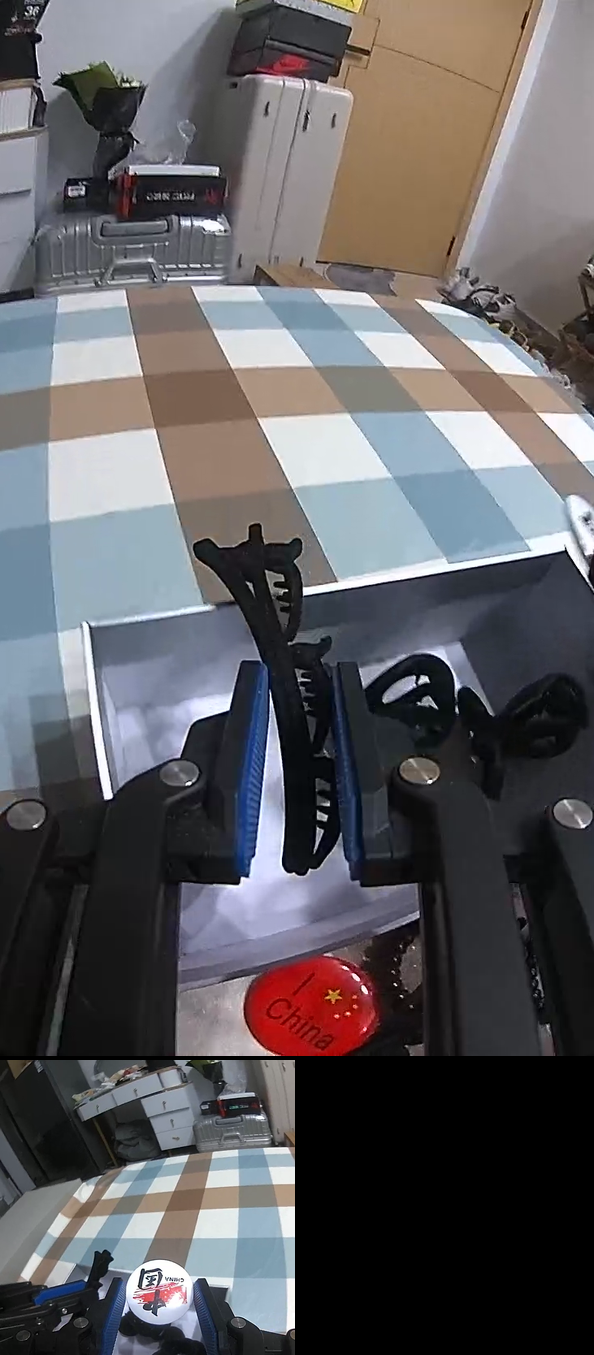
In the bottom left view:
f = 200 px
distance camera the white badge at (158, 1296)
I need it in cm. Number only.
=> 11.2
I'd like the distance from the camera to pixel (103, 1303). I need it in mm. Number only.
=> 88
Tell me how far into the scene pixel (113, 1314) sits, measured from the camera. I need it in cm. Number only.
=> 8.4
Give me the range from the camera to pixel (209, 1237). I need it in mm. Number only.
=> 268
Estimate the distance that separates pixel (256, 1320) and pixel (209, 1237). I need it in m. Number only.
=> 0.133
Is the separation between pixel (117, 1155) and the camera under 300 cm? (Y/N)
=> Y
